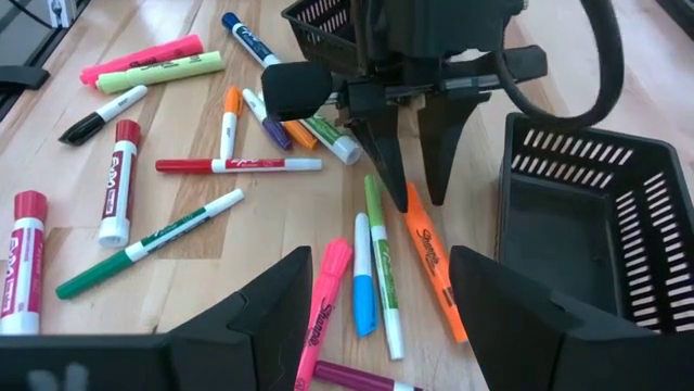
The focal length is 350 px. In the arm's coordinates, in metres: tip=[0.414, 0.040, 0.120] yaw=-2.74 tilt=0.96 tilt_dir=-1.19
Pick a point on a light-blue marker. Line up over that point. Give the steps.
Light-blue marker: pixel (364, 291)
Spot straight below the gripper: (359, 348)
Gap right in the image ≈ 0.003 m
Gap up in the image ≈ 0.033 m
Image right, in the arm's axes = (cos(yaw), sin(yaw)) = (cos(-2.74), sin(-2.74)) = (-0.920, -0.391)
Image up, in the arm's axes = (-sin(yaw), cos(yaw)) = (0.391, -0.920)
Move = gap right * image right + gap up * image up = 0.003 * (-0.920, -0.391) + 0.033 * (0.391, -0.920) = (0.010, -0.032) m
Goal = tip + move = (0.414, 0.040) + (0.010, -0.032) = (0.424, 0.008) m
Length of the move = sqrt(0.010^2 + (-0.032)^2) = 0.034 m
Lined up before moving (within 0.02 m)? 0.034 >= 0.02, so no
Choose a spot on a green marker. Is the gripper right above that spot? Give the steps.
Green marker: pixel (138, 250)
Spot straight below the gripper: (359, 348)
Gap right in the image ≈ -0.155 m
Gap up in the image ≈ 0.063 m
Image right, in the arm's axes = (cos(yaw), sin(yaw)) = (cos(-2.74), sin(-2.74)) = (-0.920, -0.391)
Image up, in the arm's axes = (-sin(yaw), cos(yaw)) = (0.391, -0.920)
Move = gap right * image right + gap up * image up = -0.155 * (-0.920, -0.391) + 0.063 * (0.391, -0.920) = (0.167, 0.003) m
Goal = tip + move = (0.414, 0.040) + (0.167, 0.003) = (0.581, 0.043) m
Length of the move = sqrt(0.167^2 + 0.003^2) = 0.167 m
Lined up (within 0.02 m)? 0.167 >= 0.02, so no
